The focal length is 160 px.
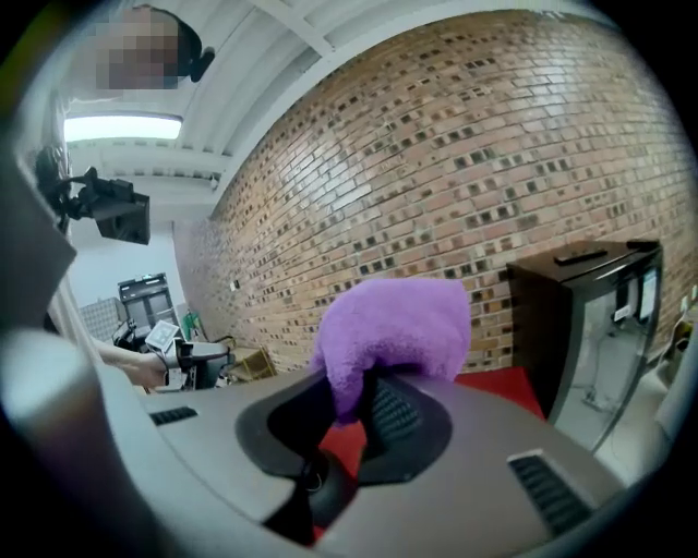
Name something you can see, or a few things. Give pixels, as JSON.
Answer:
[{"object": "kettle", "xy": [317, 481]}, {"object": "cloth", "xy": [393, 328]}]

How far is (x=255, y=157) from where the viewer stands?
1126mm

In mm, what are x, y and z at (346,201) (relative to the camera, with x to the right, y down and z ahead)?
(-6, -388, 807)

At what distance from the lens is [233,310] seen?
72.48 inches

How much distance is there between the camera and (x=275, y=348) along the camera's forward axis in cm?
147.9

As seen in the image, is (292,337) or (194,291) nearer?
(292,337)

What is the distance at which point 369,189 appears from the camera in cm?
73.4

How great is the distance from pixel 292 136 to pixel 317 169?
393 mm

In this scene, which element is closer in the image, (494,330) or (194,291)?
(494,330)

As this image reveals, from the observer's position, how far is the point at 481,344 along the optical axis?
603mm

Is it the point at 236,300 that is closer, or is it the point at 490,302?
the point at 490,302

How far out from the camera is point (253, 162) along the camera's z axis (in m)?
1.150

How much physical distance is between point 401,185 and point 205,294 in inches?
141.04

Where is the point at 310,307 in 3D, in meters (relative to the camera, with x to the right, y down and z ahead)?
(-0.254, 0.219, 1.095)

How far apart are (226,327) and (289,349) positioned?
166.0 cm

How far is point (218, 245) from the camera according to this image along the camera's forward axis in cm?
175.9

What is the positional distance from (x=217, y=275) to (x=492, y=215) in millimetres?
2797

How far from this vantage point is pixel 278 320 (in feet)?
4.369
